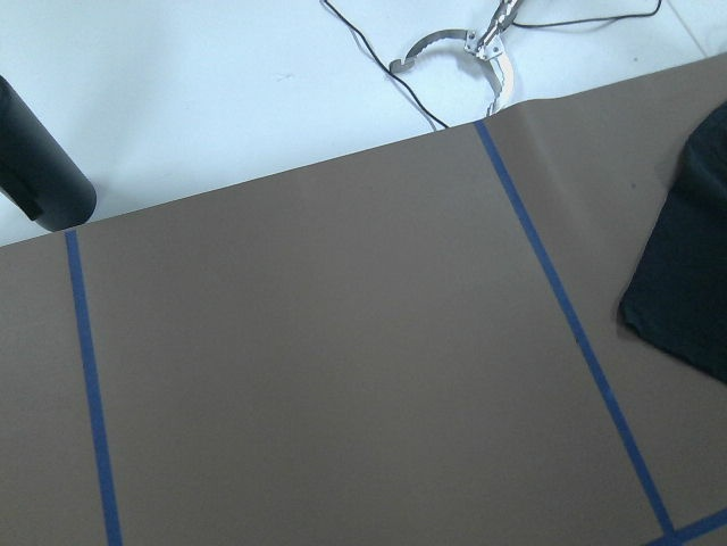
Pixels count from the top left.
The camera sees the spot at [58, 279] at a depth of 0.457 m.
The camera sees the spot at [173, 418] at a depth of 0.422 m.
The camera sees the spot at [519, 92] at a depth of 0.683 m.
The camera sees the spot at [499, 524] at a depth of 0.405 m.
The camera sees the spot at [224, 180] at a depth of 0.614 m.
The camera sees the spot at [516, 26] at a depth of 0.722 m.
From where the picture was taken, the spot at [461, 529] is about 0.403 m away.
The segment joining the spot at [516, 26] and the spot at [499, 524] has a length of 0.627 m.
